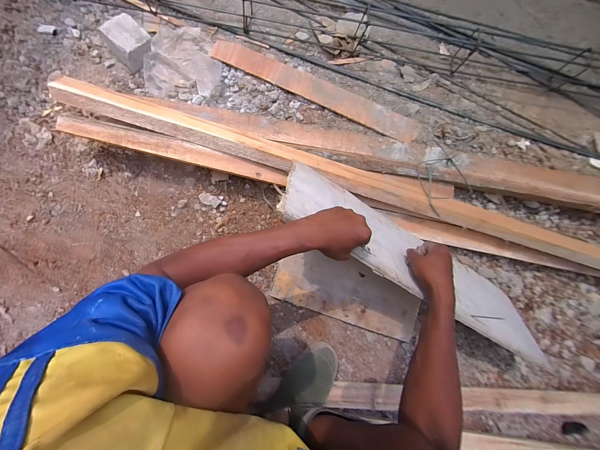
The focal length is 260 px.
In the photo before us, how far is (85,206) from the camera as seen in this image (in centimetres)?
66.2

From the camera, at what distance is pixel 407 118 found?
2.604 feet

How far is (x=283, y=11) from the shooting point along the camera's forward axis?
806mm

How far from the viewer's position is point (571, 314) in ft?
2.314

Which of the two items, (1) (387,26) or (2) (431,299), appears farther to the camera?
(1) (387,26)

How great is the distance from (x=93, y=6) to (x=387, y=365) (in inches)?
52.09

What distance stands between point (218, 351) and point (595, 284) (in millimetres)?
1005

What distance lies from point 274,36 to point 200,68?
0.258 metres

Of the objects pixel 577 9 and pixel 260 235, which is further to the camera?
pixel 577 9

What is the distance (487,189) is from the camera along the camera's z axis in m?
0.784

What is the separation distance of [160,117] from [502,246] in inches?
37.00

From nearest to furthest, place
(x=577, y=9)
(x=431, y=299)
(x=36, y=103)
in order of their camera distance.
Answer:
(x=431, y=299) → (x=36, y=103) → (x=577, y=9)

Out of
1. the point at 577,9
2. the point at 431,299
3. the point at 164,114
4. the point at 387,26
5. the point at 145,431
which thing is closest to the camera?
the point at 145,431

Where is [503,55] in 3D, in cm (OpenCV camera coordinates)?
(67.6, -56.5, 85.7)

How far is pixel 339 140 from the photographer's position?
74.4 cm

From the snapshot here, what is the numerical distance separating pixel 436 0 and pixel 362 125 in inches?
20.45

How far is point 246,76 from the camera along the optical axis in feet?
2.540

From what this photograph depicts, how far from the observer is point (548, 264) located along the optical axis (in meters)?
0.706

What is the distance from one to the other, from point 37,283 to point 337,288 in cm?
73.1

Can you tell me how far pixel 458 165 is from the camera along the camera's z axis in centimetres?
76.4

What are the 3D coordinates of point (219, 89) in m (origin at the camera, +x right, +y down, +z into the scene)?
(-0.241, -0.405, 0.771)

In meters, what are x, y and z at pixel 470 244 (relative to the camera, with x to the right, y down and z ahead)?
(0.476, 0.055, 0.721)

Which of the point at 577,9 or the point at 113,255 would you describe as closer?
the point at 113,255
